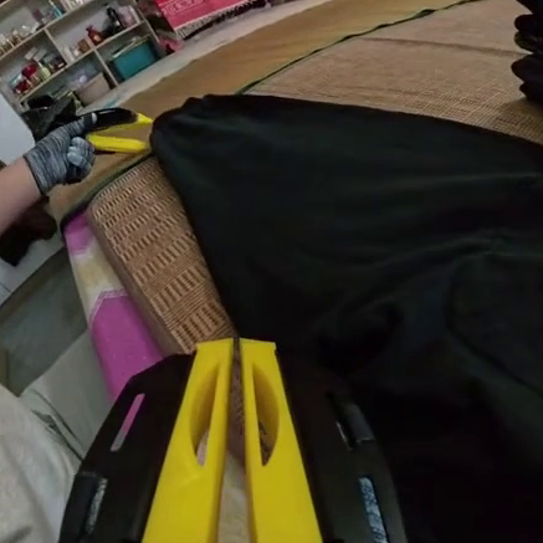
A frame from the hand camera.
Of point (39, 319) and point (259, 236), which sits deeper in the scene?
point (39, 319)
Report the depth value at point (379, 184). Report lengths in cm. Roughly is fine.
31 cm
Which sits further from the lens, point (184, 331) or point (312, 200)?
point (312, 200)
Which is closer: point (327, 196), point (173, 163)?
point (327, 196)
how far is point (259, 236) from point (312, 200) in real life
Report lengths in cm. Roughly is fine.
6 cm
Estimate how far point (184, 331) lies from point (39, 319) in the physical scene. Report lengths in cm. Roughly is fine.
218 cm
